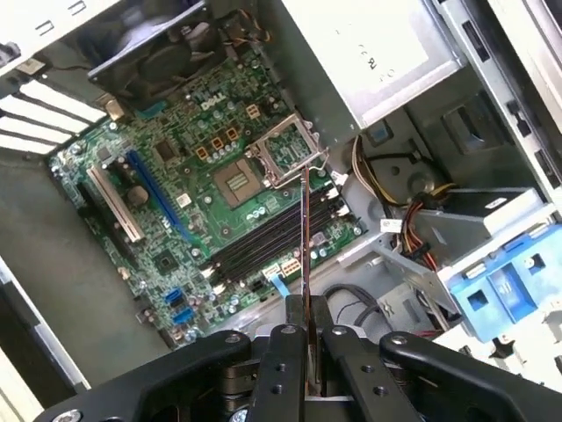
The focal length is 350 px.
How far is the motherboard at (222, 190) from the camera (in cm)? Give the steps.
True size ≈ 24.9 cm
Edges: (110, 257), (317, 135)
Size in the image = √((317 − 110)² + (257 − 135)²) = 240 px
Depth = focal length × true size / size in the image = 350 × 24.9 / 240 = 36.3 cm
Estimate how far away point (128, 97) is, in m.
0.274
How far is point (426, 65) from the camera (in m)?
0.220
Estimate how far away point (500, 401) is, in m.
0.078
